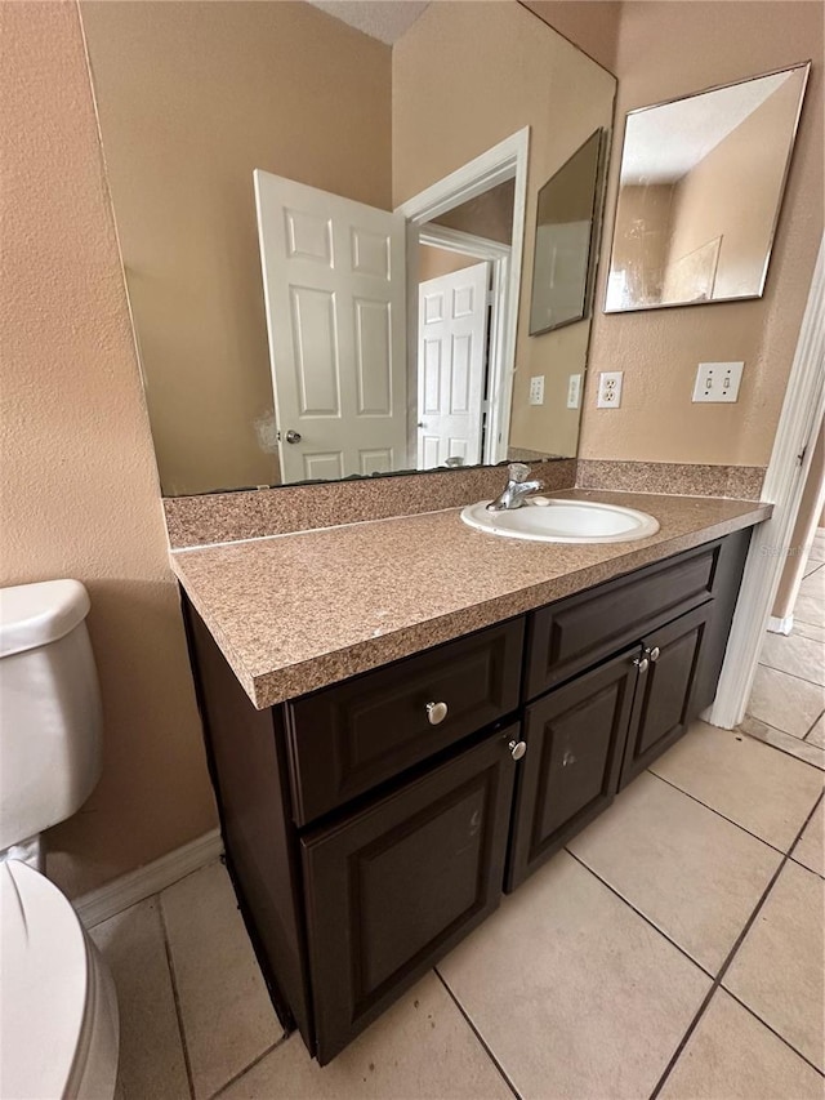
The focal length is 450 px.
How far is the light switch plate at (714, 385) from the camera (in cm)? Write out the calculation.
Opposite edges: (694, 383), (741, 383)
Real span ≈ 13.9 cm
Apparent span = 741 - 694 = 47 px
Distance = focal length · real span / apparent span = 450 · 13.9 / 47 = 133.1 cm
